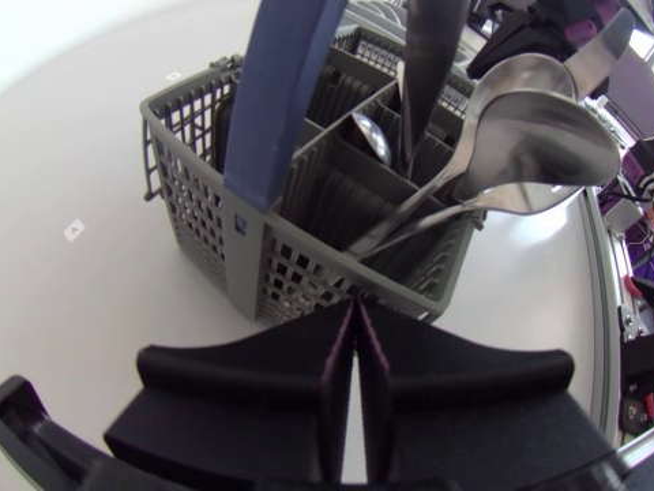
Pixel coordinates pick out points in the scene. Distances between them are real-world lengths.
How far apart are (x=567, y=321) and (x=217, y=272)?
0.350 meters

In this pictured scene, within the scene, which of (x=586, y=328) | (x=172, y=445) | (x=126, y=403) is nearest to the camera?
(x=172, y=445)

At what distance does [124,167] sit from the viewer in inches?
9.01

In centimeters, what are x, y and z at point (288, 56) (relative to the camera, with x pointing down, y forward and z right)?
(-4.7, 6.7, -1.1)

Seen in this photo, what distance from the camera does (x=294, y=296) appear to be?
0.144 metres

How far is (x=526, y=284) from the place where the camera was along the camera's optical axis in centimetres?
27.5

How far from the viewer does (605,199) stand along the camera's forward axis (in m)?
0.351

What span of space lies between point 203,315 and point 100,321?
0.253ft

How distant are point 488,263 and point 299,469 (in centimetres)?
29.2

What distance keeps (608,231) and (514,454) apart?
1.658 feet

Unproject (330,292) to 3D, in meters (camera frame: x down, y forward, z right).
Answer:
(0.020, 0.128, 0.001)

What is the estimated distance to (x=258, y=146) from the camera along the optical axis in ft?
0.288

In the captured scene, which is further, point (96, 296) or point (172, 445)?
point (96, 296)

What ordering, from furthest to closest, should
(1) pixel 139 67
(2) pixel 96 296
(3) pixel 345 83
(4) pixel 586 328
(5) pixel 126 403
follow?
(1) pixel 139 67 > (4) pixel 586 328 > (3) pixel 345 83 > (2) pixel 96 296 > (5) pixel 126 403

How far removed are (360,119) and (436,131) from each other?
0.262 feet

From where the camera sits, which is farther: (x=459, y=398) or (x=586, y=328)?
(x=586, y=328)

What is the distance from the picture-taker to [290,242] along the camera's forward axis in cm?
10.6

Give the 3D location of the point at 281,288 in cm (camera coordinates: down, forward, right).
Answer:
(2.0, 14.5, -2.2)

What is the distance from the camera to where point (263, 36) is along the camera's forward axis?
65mm

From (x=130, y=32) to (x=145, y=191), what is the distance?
40.2cm

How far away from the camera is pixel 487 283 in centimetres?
26.2

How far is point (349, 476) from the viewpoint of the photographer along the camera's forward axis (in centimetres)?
15.3
